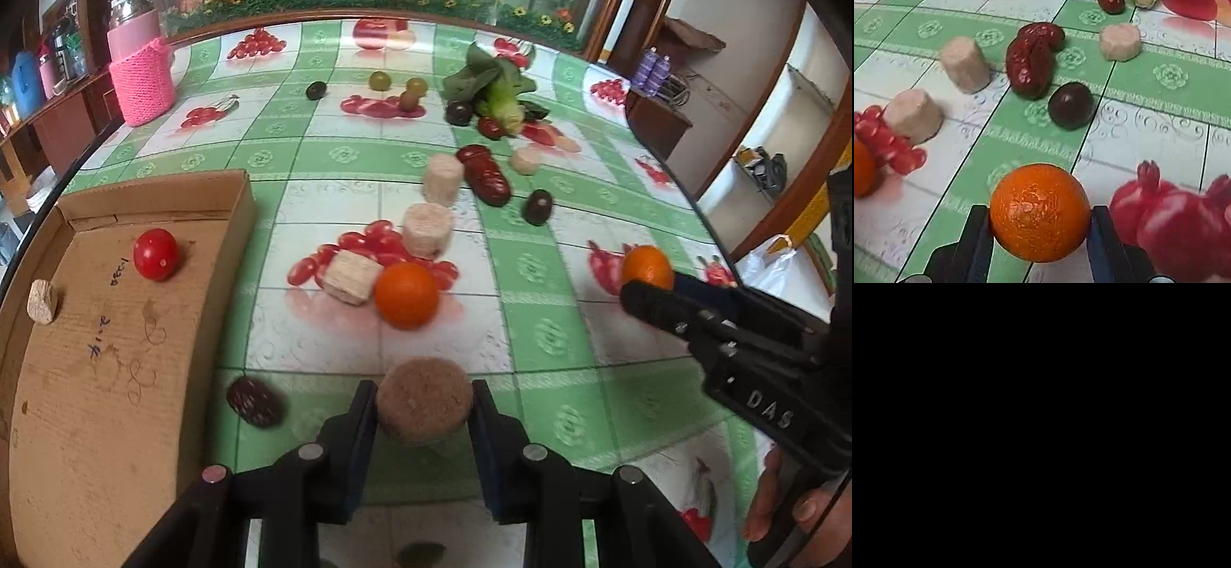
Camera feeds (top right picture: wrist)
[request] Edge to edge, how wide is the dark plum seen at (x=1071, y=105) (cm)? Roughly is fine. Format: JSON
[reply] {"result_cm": 3}
